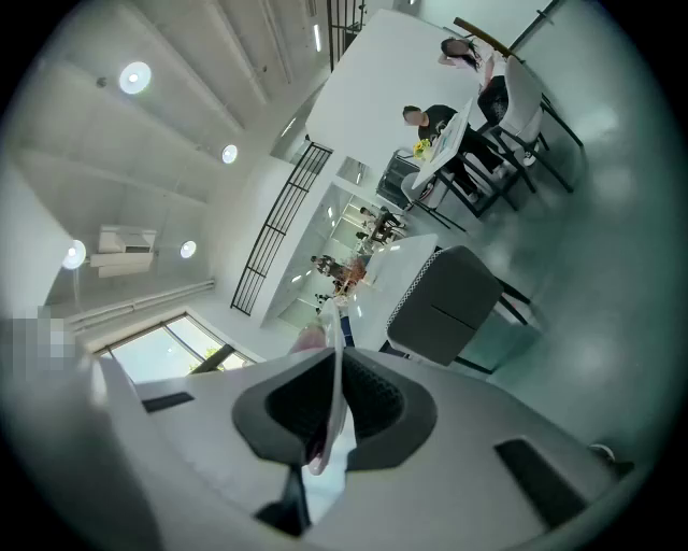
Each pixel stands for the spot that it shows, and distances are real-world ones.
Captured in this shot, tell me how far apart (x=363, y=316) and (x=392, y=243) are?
57.9 cm

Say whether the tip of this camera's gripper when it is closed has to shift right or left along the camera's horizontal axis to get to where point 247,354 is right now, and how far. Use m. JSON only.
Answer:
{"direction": "left", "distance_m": 2.713}

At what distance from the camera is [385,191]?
3.830 metres

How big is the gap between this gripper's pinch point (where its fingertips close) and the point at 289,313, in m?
7.054

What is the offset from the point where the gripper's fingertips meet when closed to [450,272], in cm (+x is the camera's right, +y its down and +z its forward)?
(30.2, -4.9, 29.3)

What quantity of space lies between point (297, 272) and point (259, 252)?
1.694 m

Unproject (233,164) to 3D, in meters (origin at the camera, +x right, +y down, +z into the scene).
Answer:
(-3.777, -3.704, 4.384)

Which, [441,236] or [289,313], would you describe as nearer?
[441,236]

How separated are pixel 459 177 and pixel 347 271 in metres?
1.596

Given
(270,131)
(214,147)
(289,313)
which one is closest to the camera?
(214,147)

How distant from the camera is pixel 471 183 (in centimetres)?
139.1

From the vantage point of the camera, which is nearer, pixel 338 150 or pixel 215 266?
pixel 338 150

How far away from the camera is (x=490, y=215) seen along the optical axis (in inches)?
46.87

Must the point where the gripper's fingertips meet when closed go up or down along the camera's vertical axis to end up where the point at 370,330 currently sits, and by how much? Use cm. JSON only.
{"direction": "down", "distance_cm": 23.6}

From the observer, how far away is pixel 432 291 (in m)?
0.408

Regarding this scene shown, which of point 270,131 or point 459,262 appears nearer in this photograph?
point 459,262

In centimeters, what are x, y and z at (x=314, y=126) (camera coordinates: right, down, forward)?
(-76.5, -383.9, 343.4)

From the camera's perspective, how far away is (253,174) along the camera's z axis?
14.833 ft

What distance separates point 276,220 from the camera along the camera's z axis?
15.662 feet

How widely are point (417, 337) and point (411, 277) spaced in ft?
0.858

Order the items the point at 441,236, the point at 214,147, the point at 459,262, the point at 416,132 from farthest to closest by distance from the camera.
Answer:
the point at 214,147 > the point at 416,132 > the point at 441,236 > the point at 459,262

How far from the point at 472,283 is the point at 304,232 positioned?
15.658 ft

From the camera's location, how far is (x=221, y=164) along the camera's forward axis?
14.213 ft

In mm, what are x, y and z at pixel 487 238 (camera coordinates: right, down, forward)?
(1277, -293, 1151)

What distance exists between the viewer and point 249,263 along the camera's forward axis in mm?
4885

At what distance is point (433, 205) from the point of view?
1.516 m

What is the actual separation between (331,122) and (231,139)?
12.657ft
